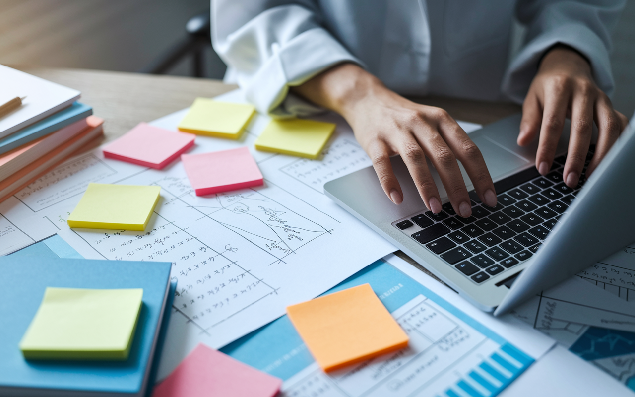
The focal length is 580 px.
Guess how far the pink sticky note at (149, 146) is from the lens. 59.8 cm
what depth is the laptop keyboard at 48.8 cm
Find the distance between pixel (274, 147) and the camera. 60.5 cm
